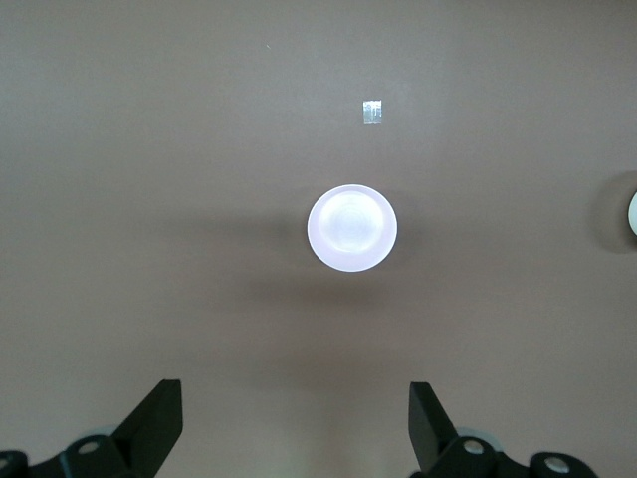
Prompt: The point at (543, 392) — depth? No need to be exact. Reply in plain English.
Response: From where the picture was taken, the point at (543, 392) is about 615 millimetres away.

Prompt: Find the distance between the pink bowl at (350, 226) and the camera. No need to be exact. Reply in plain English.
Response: The estimated depth of the pink bowl at (350, 226) from the camera is 556 millimetres.

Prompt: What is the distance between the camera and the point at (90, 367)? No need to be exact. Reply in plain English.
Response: From the viewpoint of this photo, the point at (90, 367) is 629 millimetres away.

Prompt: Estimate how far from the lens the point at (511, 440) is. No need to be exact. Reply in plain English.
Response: The distance from the camera to the point at (511, 440) is 640 millimetres.

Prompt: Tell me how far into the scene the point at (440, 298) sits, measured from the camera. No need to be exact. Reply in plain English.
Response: Looking through the camera, the point at (440, 298) is about 582 millimetres away.

